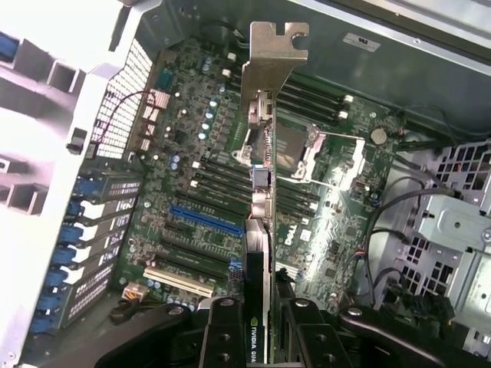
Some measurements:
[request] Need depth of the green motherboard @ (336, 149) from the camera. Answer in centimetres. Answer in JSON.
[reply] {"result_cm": 37.4}
